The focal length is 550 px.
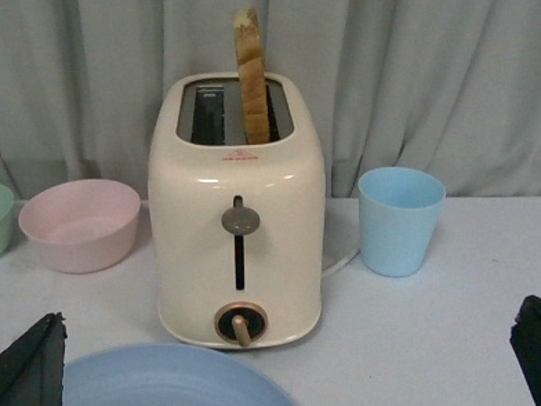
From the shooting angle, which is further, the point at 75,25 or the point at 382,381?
the point at 75,25

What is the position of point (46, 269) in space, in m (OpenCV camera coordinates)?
(-0.219, 0.065, 0.519)

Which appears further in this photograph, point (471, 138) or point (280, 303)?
point (471, 138)

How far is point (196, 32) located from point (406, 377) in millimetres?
351

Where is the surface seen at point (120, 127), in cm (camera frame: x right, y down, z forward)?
(-15.5, -7.8, 55.5)

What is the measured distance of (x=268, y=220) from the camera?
369 millimetres

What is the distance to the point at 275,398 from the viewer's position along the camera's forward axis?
38.0cm

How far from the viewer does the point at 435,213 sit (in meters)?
0.487

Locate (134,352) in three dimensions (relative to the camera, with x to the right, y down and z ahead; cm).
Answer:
(-10.4, 11.4, 41.2)

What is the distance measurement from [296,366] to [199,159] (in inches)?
7.12

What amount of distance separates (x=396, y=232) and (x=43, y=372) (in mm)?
432

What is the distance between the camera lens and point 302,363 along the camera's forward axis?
435 millimetres

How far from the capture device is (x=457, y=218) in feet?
2.028

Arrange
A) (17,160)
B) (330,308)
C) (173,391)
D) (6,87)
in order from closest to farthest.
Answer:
1. (173,391)
2. (330,308)
3. (6,87)
4. (17,160)

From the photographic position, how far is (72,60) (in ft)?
1.714

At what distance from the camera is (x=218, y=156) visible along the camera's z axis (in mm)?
375

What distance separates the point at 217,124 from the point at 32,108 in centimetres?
22.4

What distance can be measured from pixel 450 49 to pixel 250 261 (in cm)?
29.7

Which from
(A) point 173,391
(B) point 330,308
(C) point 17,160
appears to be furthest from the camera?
(C) point 17,160

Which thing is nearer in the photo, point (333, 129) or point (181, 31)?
point (181, 31)

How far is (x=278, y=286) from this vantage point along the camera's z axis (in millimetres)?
399

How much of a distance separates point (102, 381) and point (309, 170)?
219 mm

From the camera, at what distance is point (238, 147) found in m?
0.388
